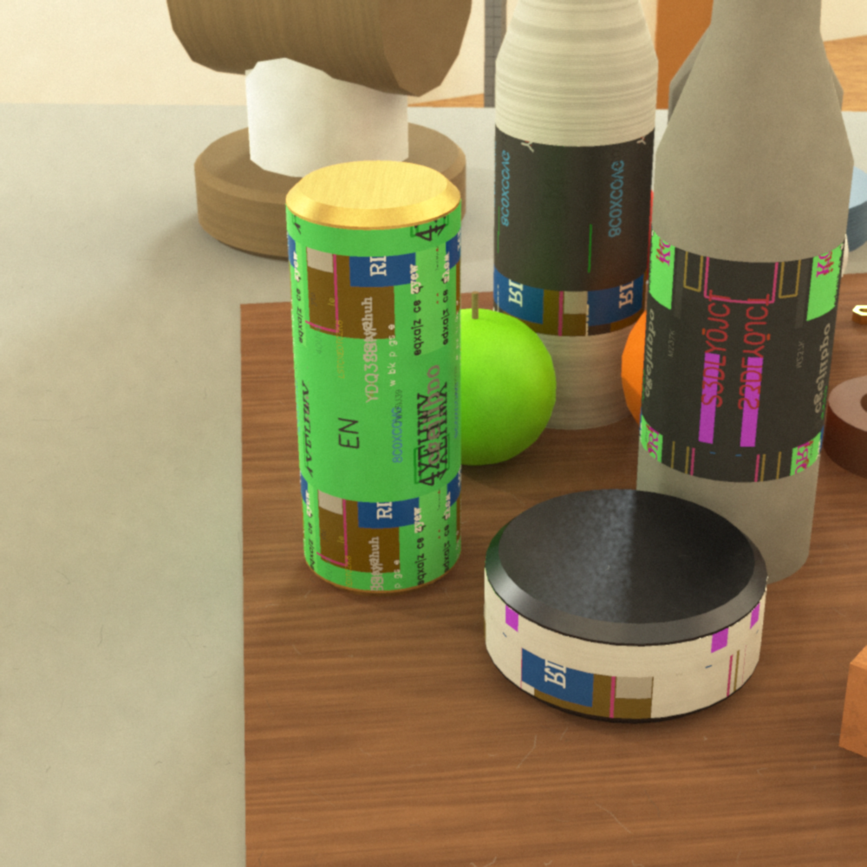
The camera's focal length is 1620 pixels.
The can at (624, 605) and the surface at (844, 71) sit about 4174 millimeters from each other.
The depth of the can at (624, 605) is 464 millimeters.
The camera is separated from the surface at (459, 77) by 4159 millimeters.
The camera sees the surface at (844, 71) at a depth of 4370 millimeters.
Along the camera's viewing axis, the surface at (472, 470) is 608 millimeters out.
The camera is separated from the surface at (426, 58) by 791 millimeters.
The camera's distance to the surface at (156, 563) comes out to 553 millimeters.
